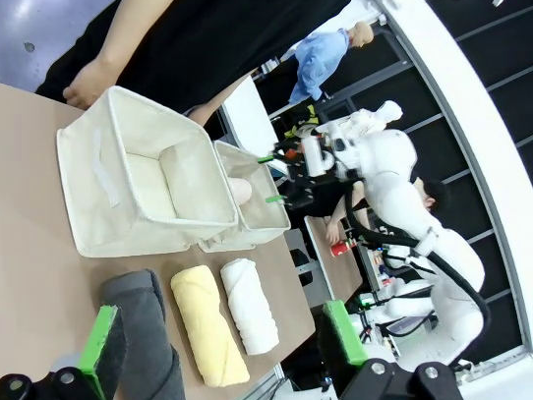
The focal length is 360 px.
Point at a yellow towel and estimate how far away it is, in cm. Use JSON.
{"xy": [221, 366], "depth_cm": 56.2}
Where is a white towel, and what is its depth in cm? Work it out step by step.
Location: (248, 302)
Edges: (234, 261), (264, 352)
Span in pixels = √((264 - 234)² + (352 - 261)²) = 96 px
True span ≈ 21.0 cm
Depth = focal length × true span / span in pixels = 360 × 21.0 / 96 = 78.8 cm
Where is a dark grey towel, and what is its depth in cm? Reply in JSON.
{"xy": [151, 382], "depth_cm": 41.8}
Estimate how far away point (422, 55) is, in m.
4.214
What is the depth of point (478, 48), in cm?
388.2
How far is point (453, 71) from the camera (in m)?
3.985
